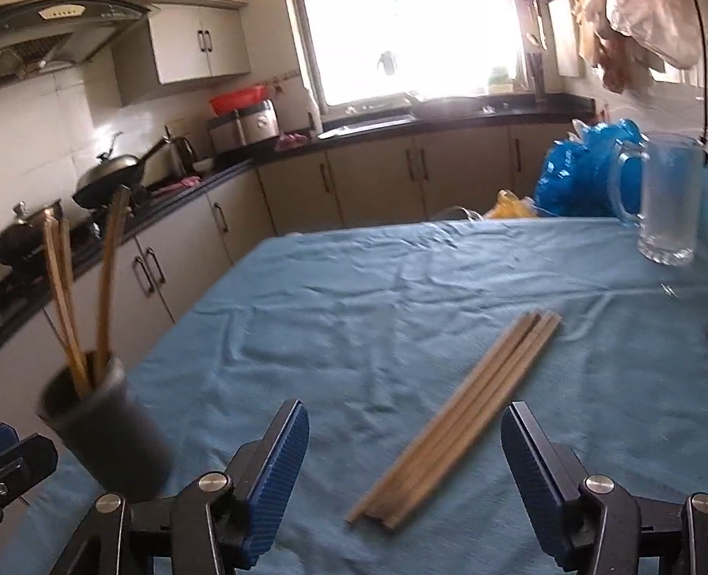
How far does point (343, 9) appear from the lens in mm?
1726

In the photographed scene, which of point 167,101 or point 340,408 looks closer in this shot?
point 340,408

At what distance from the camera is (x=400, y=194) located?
1527 mm

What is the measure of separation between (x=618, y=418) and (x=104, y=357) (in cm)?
37.0

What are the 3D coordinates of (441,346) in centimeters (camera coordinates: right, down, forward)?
(7.6, 5.1, 32.5)

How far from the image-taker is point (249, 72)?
1.968m

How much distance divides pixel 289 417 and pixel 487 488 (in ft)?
0.510

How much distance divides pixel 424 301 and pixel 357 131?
1274mm

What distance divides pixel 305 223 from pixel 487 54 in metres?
1.271

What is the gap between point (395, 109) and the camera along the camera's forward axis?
1847 millimetres

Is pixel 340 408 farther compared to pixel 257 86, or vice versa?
pixel 257 86

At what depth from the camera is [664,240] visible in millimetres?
342

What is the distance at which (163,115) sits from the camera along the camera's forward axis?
172.4 centimetres

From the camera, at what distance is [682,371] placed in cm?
21.4

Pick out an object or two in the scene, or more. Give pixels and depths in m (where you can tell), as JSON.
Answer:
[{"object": "blue tablecloth", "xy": [411, 283], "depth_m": 0.430}, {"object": "glass mug", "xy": [666, 196]}]

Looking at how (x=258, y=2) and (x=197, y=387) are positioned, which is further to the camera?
(x=258, y=2)

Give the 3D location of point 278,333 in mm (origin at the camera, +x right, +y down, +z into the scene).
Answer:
(-82, 48, 404)

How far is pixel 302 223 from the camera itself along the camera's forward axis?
175.0 cm
